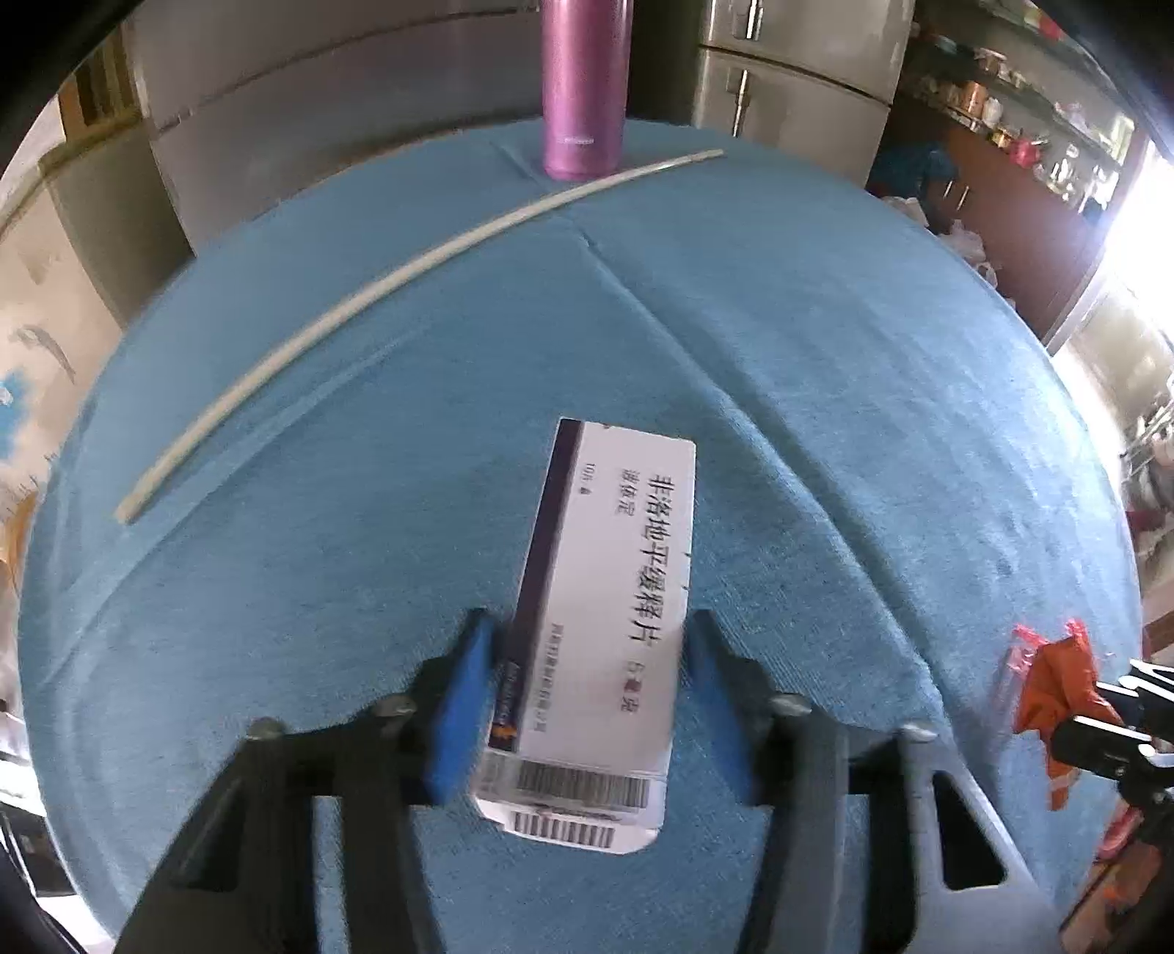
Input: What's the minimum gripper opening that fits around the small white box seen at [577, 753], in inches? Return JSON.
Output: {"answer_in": 1.7}
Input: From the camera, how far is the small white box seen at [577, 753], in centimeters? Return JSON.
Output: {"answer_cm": 9.4}
